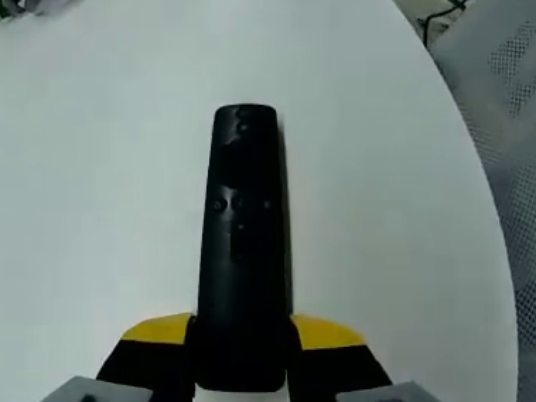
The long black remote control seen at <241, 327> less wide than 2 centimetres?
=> Nope
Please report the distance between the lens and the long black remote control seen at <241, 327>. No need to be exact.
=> About 11 centimetres from the camera.
